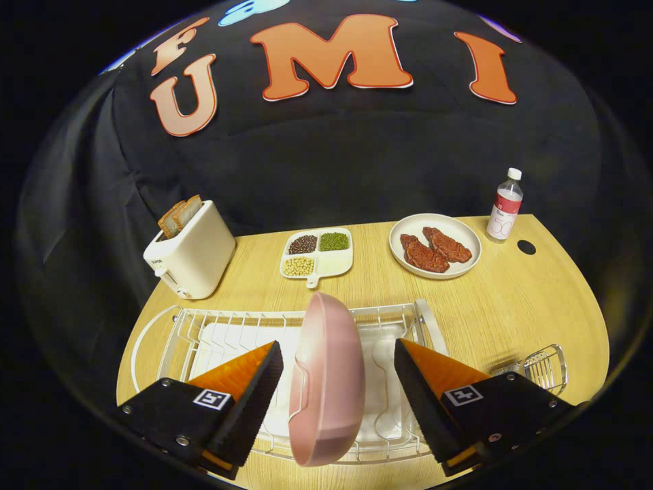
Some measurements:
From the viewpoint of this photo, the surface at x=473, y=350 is 24 centimeters away.
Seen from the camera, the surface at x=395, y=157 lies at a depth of 48 centimeters.
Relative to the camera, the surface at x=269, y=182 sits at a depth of 58 centimeters.
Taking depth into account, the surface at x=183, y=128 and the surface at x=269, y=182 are 35 centimeters apart.
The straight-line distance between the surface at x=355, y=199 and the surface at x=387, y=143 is 19 centimeters.
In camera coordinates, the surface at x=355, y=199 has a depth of 58 centimeters.
